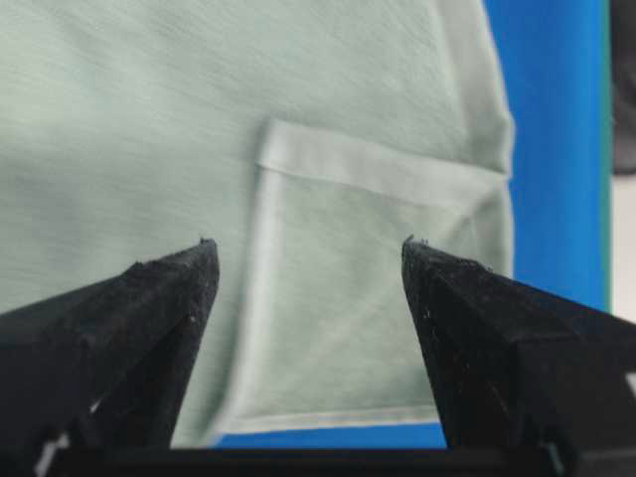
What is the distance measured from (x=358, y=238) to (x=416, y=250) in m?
0.11

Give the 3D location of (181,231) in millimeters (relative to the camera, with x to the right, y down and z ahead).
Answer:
(-48, -1, 242)

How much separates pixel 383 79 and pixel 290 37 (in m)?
0.04

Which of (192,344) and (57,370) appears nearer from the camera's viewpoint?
(57,370)

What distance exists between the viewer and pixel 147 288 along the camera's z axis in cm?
12.1

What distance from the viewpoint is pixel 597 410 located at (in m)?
0.09

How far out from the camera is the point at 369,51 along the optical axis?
251 mm

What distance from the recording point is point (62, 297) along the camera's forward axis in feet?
0.38

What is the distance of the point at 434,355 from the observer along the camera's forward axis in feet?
0.47

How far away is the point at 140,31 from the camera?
0.23 metres

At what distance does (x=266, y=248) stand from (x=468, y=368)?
13.7 centimetres

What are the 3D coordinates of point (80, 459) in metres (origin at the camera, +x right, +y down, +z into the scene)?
(-0.033, 0.033, 0.093)

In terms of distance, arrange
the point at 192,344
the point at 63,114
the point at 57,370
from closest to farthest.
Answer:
1. the point at 57,370
2. the point at 192,344
3. the point at 63,114

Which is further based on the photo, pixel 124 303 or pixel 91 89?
pixel 91 89

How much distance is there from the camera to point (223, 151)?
0.24 meters

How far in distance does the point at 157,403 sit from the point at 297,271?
0.14m

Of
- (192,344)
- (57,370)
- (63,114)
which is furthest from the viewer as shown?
(63,114)

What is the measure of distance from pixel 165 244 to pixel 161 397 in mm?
117

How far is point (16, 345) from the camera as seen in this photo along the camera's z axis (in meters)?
0.09

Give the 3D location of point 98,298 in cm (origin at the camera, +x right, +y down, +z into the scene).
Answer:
(-3.8, 1.2, 11.4)

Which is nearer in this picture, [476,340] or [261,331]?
[476,340]

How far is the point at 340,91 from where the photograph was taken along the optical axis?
0.25 metres
